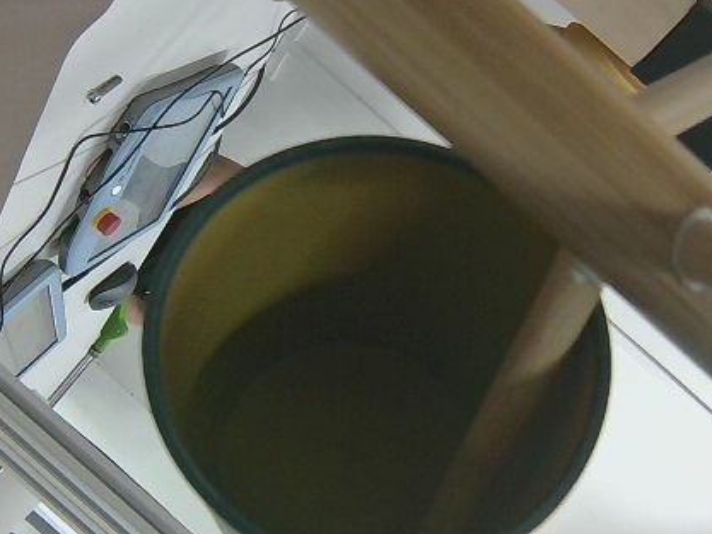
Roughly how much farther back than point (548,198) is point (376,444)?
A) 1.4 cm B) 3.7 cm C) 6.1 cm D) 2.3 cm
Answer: C)
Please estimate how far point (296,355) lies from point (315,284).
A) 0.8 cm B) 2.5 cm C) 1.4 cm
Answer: B)
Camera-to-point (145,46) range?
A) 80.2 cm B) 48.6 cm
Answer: A)
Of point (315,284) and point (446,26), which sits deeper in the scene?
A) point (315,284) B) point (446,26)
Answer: A)
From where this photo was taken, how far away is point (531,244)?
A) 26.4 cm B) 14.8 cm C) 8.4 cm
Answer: B)
